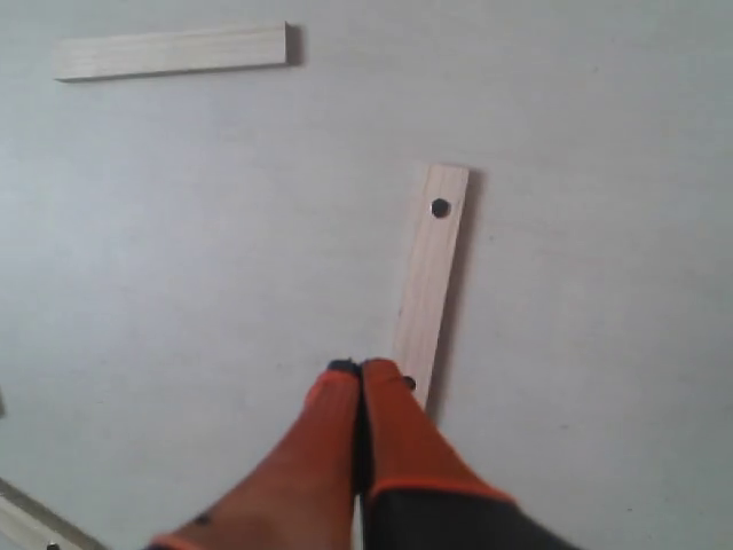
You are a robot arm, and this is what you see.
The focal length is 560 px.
Input: is the wooden stick at 441,203 more right than the gripper fingers
Output: Yes
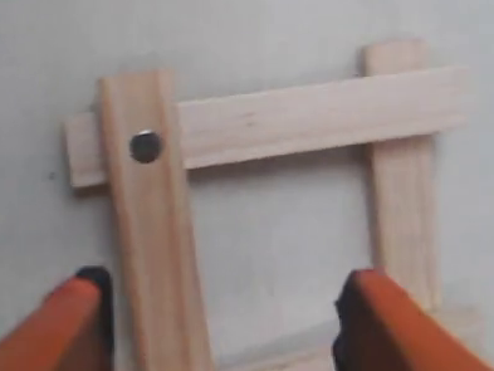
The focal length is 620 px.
Input: is the wooden stick at 150,180 more right than the gripper fingers
Output: No
